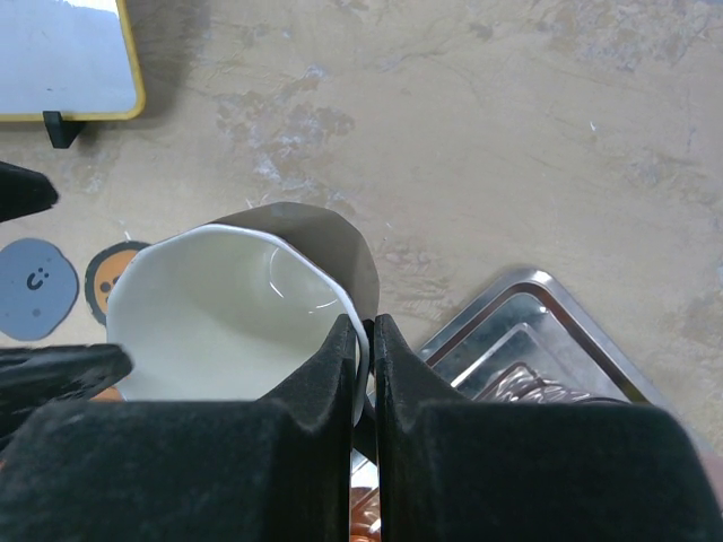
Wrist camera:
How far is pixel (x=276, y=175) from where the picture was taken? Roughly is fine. ~40cm.
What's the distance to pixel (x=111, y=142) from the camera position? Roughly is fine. ~41cm.
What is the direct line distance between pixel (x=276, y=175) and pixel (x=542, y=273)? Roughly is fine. ~25cm.
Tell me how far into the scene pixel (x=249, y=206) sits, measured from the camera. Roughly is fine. ~40cm.
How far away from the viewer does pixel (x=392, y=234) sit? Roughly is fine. ~39cm.
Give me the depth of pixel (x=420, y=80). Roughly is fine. ~41cm.
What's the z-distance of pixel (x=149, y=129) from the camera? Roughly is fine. ~41cm.
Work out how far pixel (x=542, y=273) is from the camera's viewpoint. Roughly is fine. ~38cm.
